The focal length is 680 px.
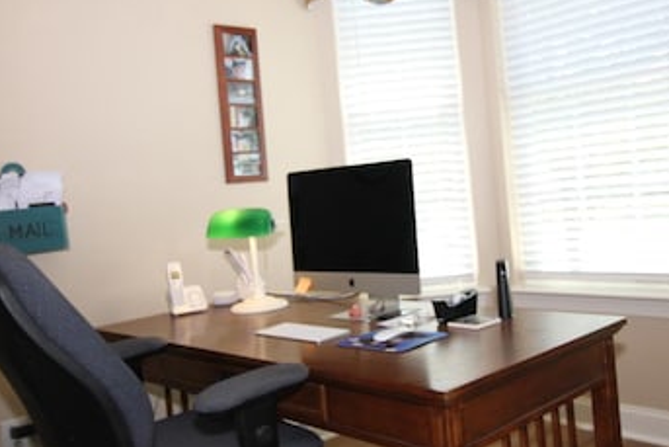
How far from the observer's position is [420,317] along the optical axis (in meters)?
2.00

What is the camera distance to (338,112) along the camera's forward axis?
10.5 ft

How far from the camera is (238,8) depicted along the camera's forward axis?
297cm

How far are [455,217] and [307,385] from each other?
1.72m

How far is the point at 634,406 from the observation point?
2.78 m

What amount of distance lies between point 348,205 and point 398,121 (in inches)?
44.6

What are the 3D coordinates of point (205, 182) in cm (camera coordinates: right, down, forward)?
(-53, -17, 285)

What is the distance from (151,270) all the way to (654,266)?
2009 mm

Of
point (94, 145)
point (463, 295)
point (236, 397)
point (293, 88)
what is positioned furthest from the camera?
point (293, 88)

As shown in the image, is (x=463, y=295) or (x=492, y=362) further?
(x=463, y=295)

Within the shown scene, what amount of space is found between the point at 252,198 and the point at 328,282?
0.87 metres

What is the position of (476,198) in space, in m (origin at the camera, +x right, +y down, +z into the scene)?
(0.67, -0.12, 3.15)

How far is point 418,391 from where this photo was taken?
1336 mm

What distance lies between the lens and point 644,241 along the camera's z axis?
8.91ft

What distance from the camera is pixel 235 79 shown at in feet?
9.64

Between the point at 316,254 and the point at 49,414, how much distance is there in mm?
1067

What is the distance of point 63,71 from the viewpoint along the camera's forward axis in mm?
2505

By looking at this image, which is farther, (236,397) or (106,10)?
(106,10)

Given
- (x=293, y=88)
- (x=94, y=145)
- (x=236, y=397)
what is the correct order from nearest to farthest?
(x=236, y=397) → (x=94, y=145) → (x=293, y=88)

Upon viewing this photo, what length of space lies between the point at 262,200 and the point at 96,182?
725 mm

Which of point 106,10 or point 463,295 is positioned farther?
point 106,10

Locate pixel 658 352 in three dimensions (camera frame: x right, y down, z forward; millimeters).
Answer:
(1307, 519, 2692)

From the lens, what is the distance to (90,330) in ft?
4.56
